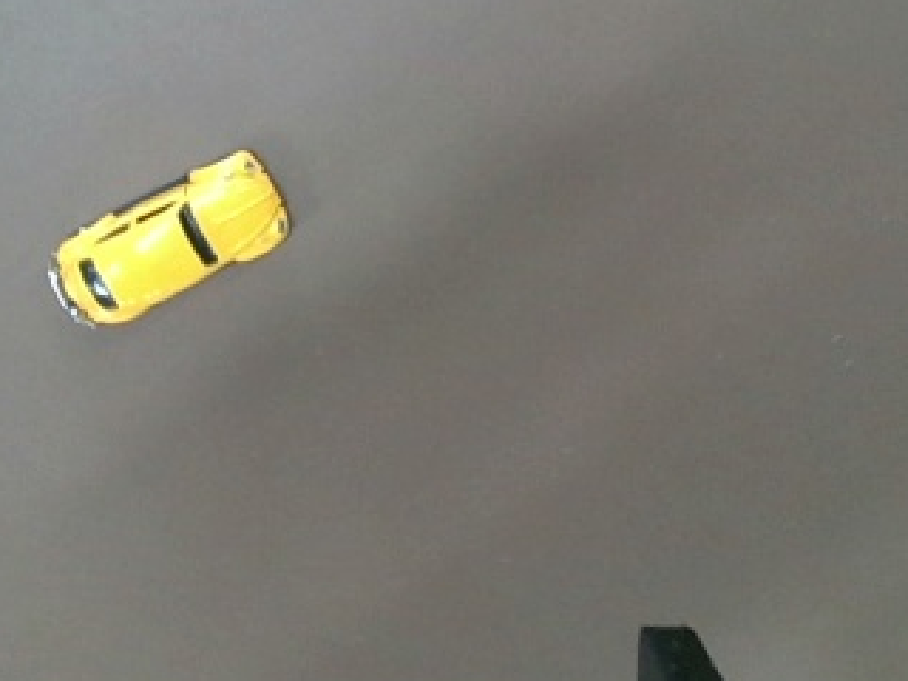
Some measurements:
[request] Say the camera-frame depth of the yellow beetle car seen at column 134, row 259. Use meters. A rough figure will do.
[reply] 0.48
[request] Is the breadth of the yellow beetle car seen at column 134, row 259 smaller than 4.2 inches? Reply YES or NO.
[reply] YES
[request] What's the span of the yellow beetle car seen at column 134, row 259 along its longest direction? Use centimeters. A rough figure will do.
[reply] 11
